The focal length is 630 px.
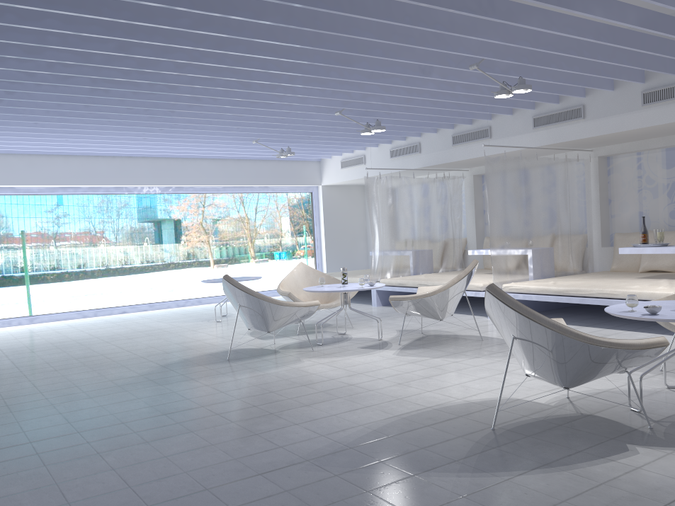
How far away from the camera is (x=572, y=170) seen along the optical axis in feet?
26.1

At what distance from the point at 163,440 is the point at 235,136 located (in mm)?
5783

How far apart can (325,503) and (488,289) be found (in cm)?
137

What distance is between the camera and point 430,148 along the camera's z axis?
30.5 ft

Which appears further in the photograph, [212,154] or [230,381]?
[212,154]

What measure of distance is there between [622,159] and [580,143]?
0.86m

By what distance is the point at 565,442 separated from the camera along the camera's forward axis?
299cm

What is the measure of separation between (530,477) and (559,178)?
588cm

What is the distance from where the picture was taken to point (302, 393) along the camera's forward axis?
423 cm

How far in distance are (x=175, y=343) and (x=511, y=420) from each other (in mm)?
4201

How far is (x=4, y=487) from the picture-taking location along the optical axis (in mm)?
2827

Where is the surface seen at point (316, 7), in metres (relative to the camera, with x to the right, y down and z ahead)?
(-0.13, -1.51, 3.88)

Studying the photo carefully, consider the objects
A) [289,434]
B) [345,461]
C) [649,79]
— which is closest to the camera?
[345,461]

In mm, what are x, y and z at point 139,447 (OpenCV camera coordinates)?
(-1031, 1017, 3276)

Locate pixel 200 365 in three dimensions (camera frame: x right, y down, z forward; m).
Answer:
(-1.17, 0.96, 5.38)

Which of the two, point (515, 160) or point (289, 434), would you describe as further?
point (515, 160)

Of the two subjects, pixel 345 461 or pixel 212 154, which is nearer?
pixel 345 461

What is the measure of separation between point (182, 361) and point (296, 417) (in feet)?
7.47

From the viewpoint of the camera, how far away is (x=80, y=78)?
214 inches

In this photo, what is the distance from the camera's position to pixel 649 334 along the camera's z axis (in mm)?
5651

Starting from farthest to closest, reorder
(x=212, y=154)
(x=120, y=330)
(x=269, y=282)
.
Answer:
(x=269, y=282) > (x=212, y=154) > (x=120, y=330)

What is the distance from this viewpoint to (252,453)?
3.08 meters

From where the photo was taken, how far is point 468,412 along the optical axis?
3.57 m
